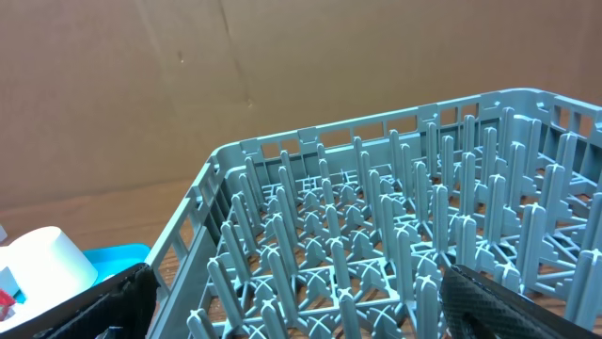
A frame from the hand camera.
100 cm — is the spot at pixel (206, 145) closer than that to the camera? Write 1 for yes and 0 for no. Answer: 1
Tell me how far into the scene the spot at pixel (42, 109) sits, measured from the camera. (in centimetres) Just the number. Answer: 62
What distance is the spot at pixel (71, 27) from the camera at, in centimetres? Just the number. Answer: 55
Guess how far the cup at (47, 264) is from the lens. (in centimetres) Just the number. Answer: 37
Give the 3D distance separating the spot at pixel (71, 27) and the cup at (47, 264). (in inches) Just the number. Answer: 17
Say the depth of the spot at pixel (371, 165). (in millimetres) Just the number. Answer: 489
